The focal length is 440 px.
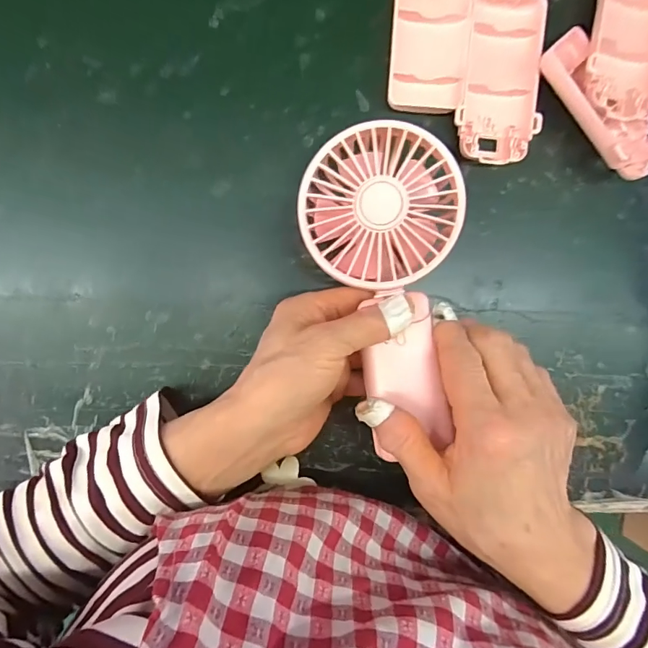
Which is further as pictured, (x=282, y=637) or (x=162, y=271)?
(x=162, y=271)

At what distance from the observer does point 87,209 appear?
0.874 feet

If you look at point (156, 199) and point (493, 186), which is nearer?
point (156, 199)

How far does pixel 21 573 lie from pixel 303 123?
30.1cm

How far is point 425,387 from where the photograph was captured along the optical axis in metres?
0.244

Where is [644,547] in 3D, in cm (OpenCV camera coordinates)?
(73.1, 51.7, 100.9)

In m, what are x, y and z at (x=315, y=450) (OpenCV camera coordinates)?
(-0.007, 0.088, 0.296)

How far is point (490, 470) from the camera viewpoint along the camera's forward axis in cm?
19.9

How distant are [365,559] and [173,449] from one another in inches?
4.51

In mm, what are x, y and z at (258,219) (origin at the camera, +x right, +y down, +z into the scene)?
(-42, -64, 282)

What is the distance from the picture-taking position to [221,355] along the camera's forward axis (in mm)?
285

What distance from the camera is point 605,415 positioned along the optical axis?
0.317 m

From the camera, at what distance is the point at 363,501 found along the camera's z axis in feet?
0.787

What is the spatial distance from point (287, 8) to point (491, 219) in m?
0.180

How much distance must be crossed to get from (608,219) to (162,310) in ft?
0.989

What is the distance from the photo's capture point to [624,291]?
1.036ft

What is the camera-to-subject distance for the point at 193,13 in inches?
10.78

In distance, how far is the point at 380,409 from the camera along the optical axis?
22.1 centimetres

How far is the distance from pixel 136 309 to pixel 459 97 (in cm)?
23.7

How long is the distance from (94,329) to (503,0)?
32.0cm

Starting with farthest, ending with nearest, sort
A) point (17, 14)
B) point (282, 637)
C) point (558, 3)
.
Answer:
1. point (558, 3)
2. point (17, 14)
3. point (282, 637)

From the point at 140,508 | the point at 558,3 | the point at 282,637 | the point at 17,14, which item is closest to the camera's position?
the point at 282,637
